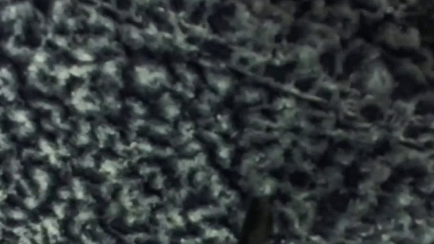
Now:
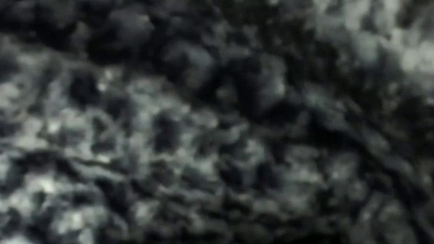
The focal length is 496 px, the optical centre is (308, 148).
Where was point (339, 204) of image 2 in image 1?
moved
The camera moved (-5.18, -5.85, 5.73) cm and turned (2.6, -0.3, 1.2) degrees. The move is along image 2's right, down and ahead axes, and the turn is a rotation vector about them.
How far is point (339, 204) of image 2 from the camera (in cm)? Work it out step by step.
In image 1: it moved, so can't triangulate
Depth ≈ 10.7 cm
